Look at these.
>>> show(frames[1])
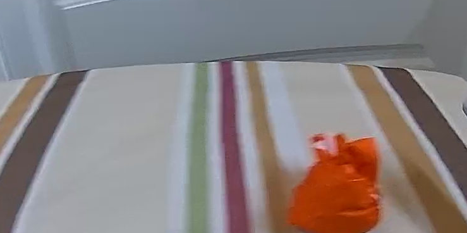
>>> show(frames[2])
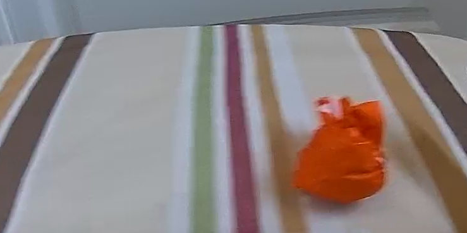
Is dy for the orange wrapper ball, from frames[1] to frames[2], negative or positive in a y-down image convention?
negative

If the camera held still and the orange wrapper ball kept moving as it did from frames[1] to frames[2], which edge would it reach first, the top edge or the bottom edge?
the top edge

